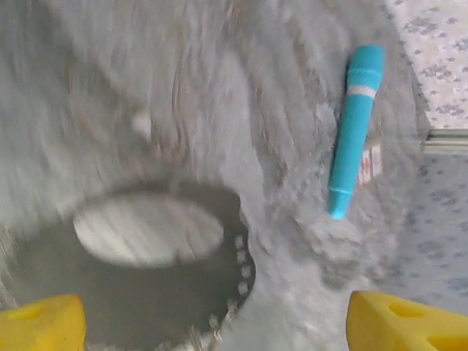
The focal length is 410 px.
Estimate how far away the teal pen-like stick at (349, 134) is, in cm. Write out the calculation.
Real size ~ 23.0 cm
Edge pixels: (331, 213), (371, 46)
Size in the image = sqrt((371 - 331)**2 + (213 - 46)**2) = 172 px
Distance from the camera = focal length * real size / size in the image = 410 * 23.0 / 172 = 54.8 cm
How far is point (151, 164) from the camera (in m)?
0.340
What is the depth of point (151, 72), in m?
0.334
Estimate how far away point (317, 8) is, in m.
0.503
